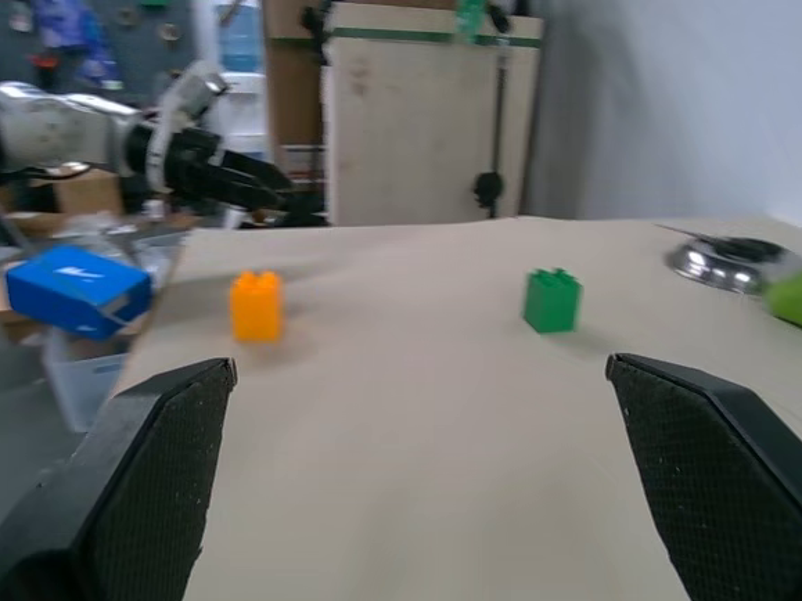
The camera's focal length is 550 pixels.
What's your best estimate of how long the yellow-orange cube near x=258, y=305 is? Use mm. Answer in a sentence. A ruler laid along the yellow-orange cube near x=258, y=305 would read about 51 mm.
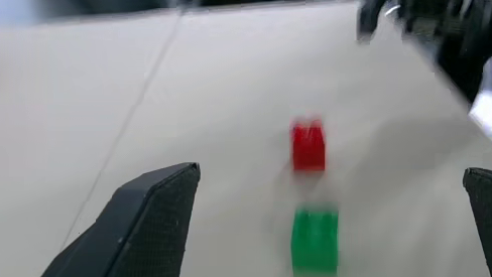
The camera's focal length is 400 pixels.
What's your best estimate of how long the red cube near x=308, y=144 is? Use mm. Answer in a sentence. A ruler laid along the red cube near x=308, y=144 would read about 46 mm.
